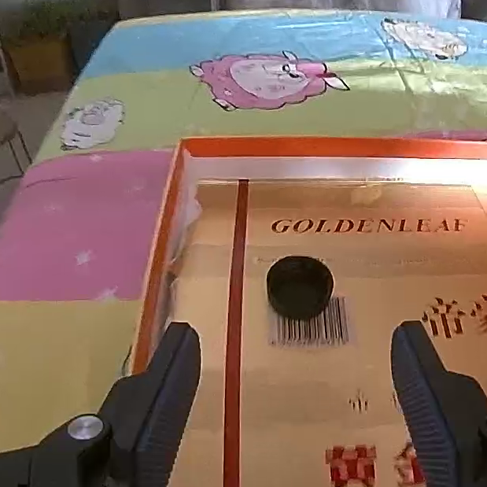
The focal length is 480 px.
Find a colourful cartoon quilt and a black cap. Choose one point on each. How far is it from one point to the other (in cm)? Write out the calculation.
Colourful cartoon quilt: pixel (48, 334), depth ≈ 21.0 cm
Black cap: pixel (301, 285), depth ≈ 21.8 cm
Gap across the image ≈ 12.8 cm
Depth gap = 21.8 - 21.0 = 0.8 cm
Straight-line distance = √(gap across the image² + depth gap²) = √(12.8² + 0.8²) = 12.8 cm
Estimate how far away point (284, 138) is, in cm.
28.1
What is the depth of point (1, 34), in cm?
147.6
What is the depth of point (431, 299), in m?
0.231
